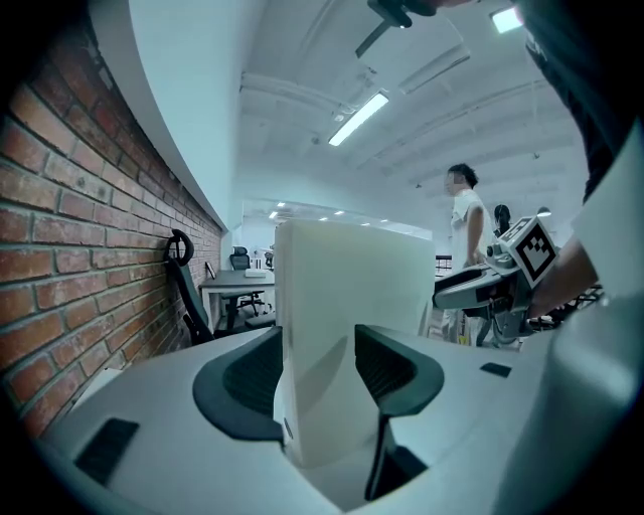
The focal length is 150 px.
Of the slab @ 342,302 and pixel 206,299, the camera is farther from pixel 206,299.
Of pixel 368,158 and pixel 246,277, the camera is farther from pixel 368,158.
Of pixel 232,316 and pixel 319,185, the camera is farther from pixel 319,185.
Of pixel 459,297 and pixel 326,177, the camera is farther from pixel 326,177.
